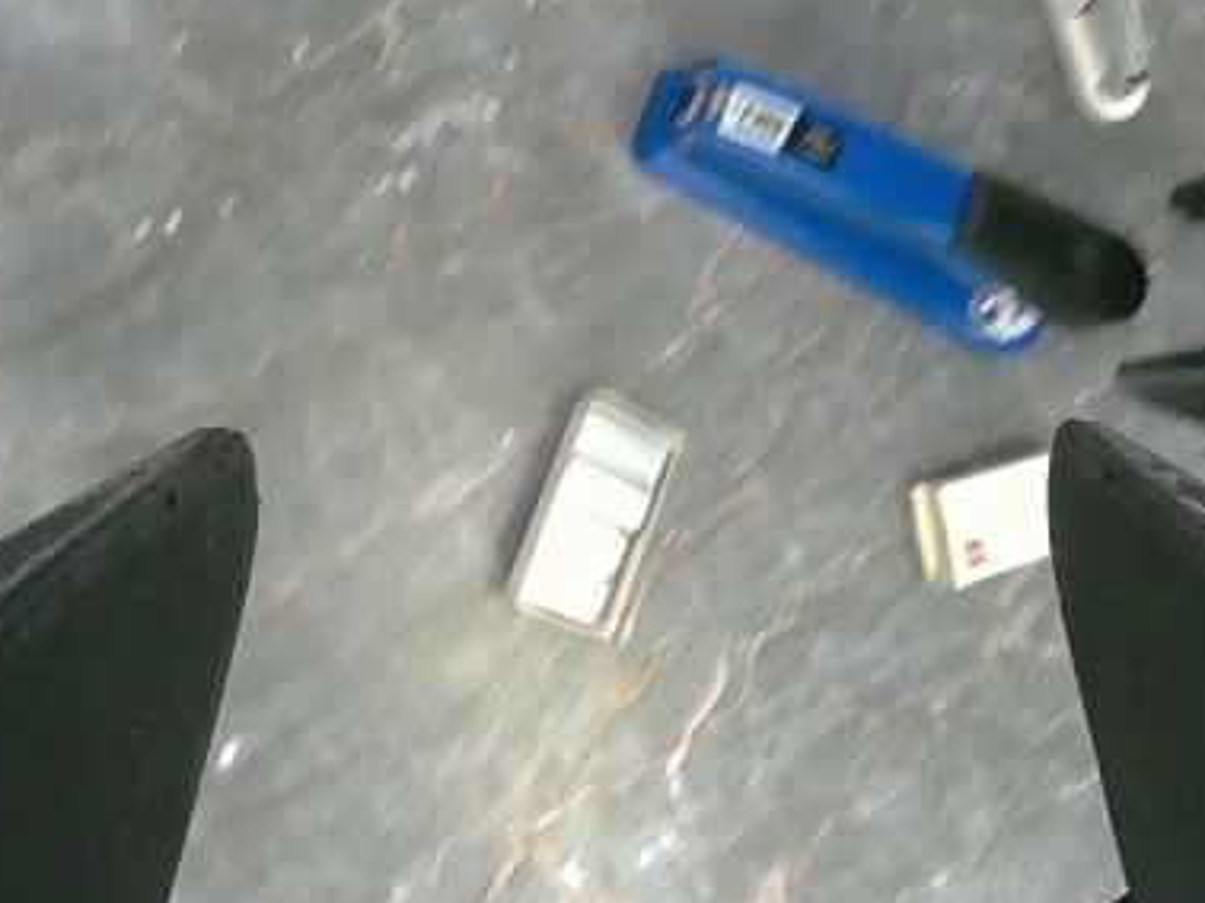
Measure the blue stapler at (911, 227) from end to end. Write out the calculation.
Real size: about 15.2 cm
Edge pixels: (648, 106), (1114, 321)
Size in the image = sqrt((1114 - 648)^2 + (321 - 106)^2) = 513 px
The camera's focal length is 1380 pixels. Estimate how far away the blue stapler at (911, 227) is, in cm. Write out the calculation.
Depth = focal length * real size / size in the image = 1380 * 15.2 / 513 = 40.9 cm
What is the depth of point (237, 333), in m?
0.35
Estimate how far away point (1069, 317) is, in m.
0.41
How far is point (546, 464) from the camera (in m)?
0.38
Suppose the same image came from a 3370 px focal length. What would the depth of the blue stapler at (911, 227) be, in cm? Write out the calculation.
Depth = focal length * real size / size in the image = 3370 * 15.2 / 513 = 99.9 cm
